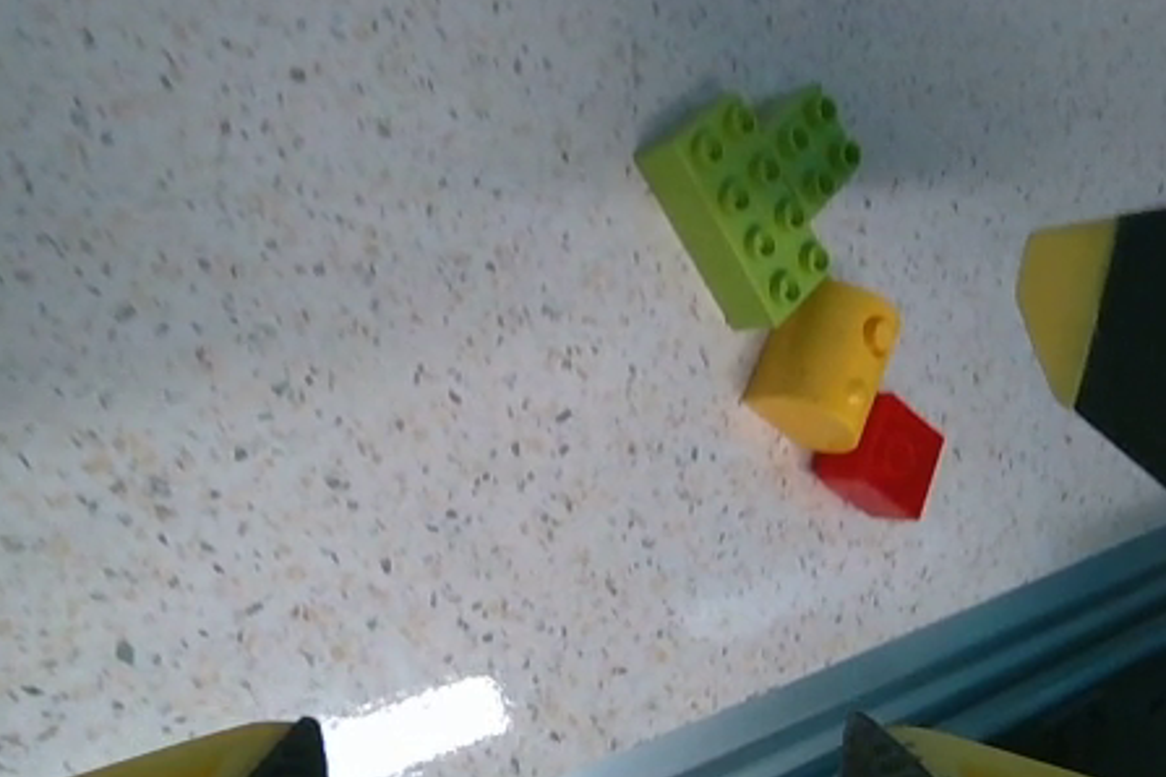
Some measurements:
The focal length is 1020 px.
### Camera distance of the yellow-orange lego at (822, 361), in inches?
12.0 inches, roughly.

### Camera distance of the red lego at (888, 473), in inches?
12.7 inches, roughly.

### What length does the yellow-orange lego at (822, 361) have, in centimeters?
5.1 centimeters end to end.

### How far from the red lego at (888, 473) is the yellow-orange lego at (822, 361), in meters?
~0.047 meters

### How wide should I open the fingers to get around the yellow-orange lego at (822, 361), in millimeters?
It measures about 35 millimeters.

